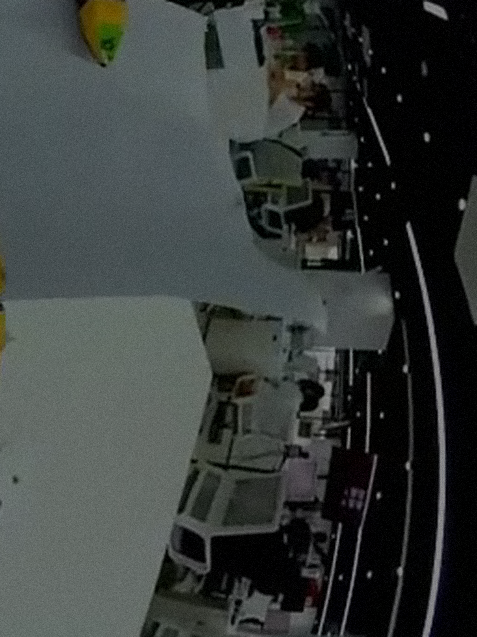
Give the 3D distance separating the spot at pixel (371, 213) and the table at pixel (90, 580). 5.72 m
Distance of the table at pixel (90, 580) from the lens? 0.45 m
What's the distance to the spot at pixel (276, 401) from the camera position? 3.62 m
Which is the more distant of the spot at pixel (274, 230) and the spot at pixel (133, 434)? the spot at pixel (274, 230)
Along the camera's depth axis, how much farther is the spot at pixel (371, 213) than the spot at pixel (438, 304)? 0.89 m
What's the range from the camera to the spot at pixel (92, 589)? 0.45 m
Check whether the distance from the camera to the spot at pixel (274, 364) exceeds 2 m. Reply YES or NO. YES
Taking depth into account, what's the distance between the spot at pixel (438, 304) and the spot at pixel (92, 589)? 4.93 m
